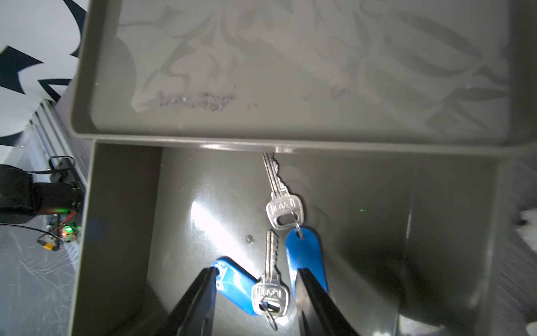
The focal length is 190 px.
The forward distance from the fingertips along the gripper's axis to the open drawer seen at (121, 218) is 4.8 centimetres.
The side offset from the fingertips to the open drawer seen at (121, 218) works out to 10.4 centimetres left.
